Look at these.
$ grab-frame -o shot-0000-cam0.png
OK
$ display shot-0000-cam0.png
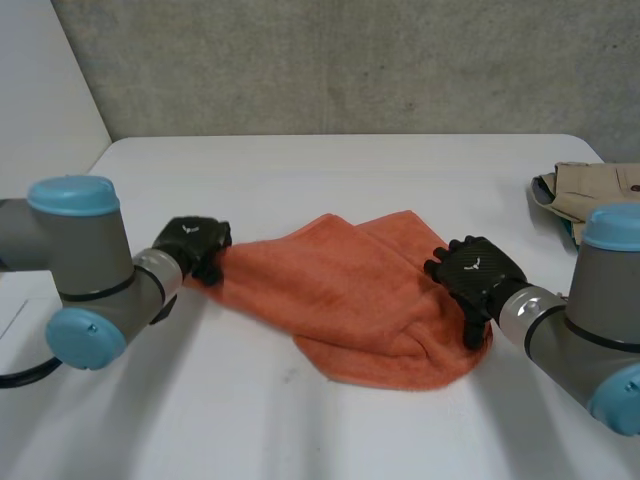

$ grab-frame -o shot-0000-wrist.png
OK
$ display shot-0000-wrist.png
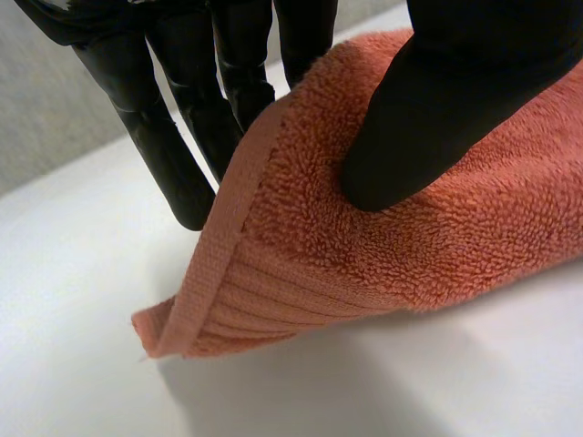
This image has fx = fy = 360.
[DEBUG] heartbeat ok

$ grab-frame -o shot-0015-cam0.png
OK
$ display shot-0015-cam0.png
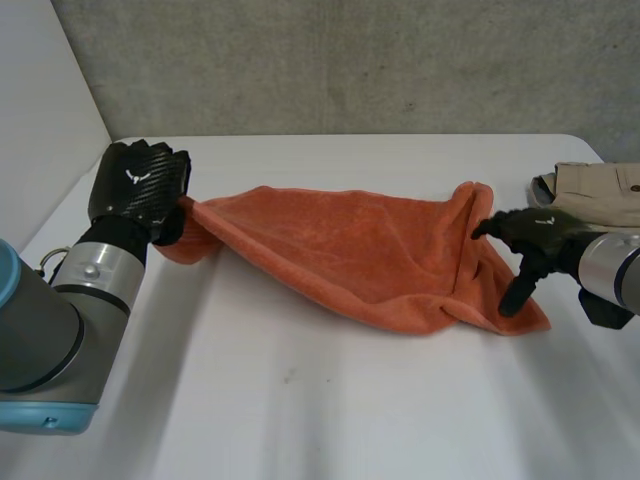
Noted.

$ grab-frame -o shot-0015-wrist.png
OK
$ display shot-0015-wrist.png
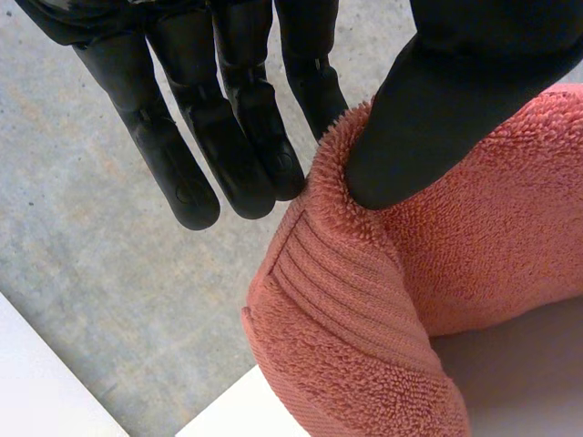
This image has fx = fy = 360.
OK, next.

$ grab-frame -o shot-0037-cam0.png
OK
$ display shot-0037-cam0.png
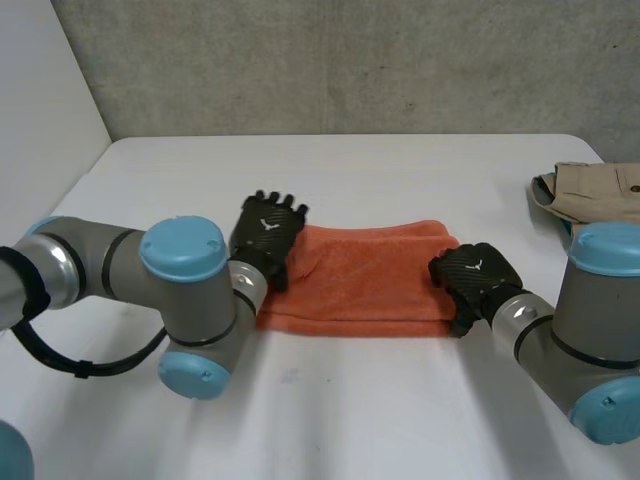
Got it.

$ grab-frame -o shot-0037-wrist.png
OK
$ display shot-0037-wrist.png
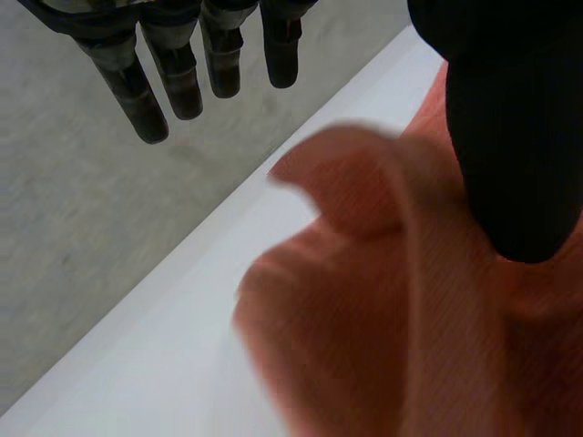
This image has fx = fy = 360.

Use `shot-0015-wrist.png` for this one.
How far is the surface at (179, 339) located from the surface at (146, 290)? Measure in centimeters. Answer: Somewhere around 10.6cm.
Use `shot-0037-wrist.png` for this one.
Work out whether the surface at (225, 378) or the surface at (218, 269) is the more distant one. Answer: That's the surface at (218, 269).
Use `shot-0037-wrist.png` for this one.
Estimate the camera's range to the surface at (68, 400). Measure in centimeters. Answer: The surface at (68, 400) sits about 35.8cm away.
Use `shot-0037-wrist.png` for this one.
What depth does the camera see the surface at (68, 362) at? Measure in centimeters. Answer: Looks like 47.6cm.
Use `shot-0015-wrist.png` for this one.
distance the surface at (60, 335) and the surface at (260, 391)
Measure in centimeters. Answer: I'd say 36.1cm.
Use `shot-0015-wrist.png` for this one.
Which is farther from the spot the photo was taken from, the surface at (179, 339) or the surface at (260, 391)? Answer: The surface at (179, 339) is more distant.
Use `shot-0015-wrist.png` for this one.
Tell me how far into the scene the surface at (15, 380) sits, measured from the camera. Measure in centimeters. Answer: Close to 49.7cm.
